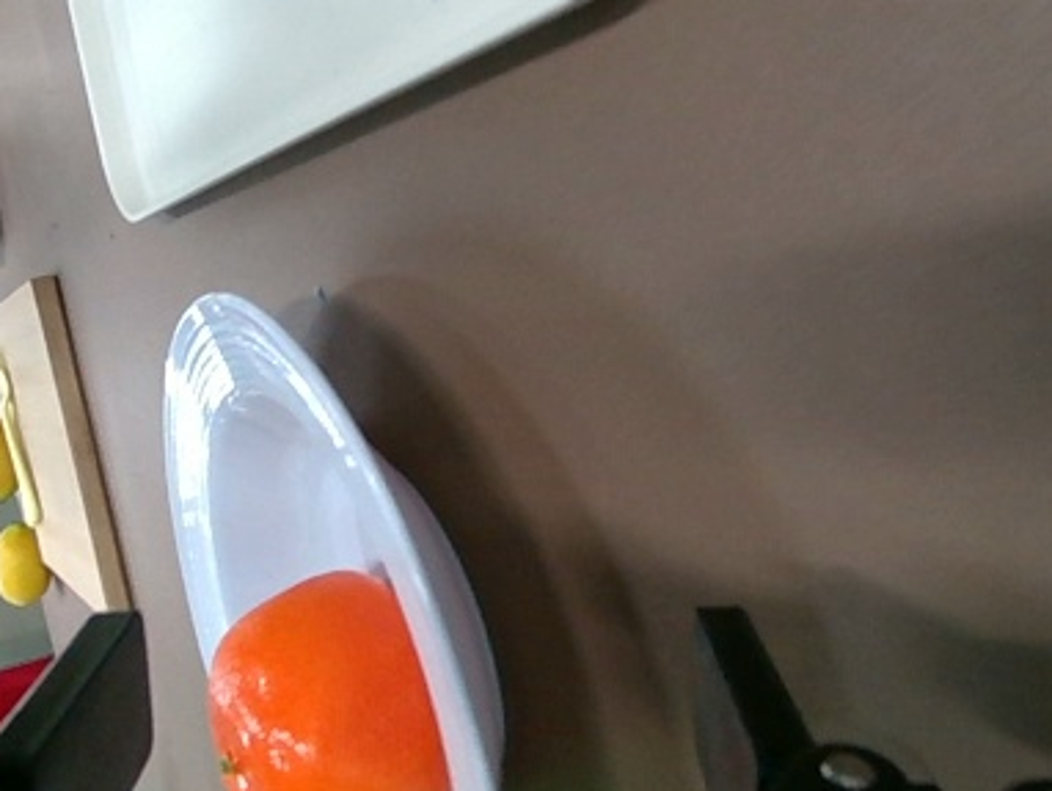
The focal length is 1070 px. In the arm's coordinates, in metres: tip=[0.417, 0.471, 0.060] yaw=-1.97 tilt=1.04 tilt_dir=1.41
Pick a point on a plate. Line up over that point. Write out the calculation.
Plate: pixel (285, 497)
Spot straight below the gripper: (705, 520)
Offset right in the image ≈ -0.173 m
Offset up in the image ≈ -0.079 m (measured parallel to the ground, though from here the point appears above the landing spot)
Image right, in the arm's axes = (cos(yaw), sin(yaw)) = (cos(-1.97), sin(-1.97)) = (-0.389, -0.921)
Image up, in the arm's axes = (-sin(yaw), cos(yaw)) = (0.921, -0.389)
Move = offset right * image right + offset up * image up = -0.173 * (-0.389, -0.921) + (-0.079) * (0.921, -0.389) = (-0.005, 0.190) m
Target = tip + move = (0.417, 0.471) + (-0.005, 0.190) = (0.412, 0.661) m
Length of the move = sqrt((-0.005)^2 + 0.190^2) = 0.190 m
Lined up already (within 0.02 m)? 0.190 >= 0.02, so no
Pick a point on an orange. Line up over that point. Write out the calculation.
Orange: pixel (323, 717)
Spot straight below the gripper: (705, 520)
Offset right in the image ≈ -0.078 m
Offset up in the image ≈ -0.083 m
Image right, in the arm's axes = (cos(yaw), sin(yaw)) = (cos(-1.97), sin(-1.97)) = (-0.389, -0.921)
Image up, in the arm's axes = (-sin(yaw), cos(yaw)) = (0.921, -0.389)
Move = offset right * image right + offset up * image up = -0.078 * (-0.389, -0.921) + (-0.083) * (0.921, -0.389) = (-0.046, 0.104) m
Target = tip + move = (0.417, 0.471) + (-0.046, 0.104) = (0.371, 0.575) m
Length of the move = sqrt((-0.046)^2 + 0.104^2) = 0.114 m
Lined up already (within 0.02 m)? 0.114 >= 0.02, so no
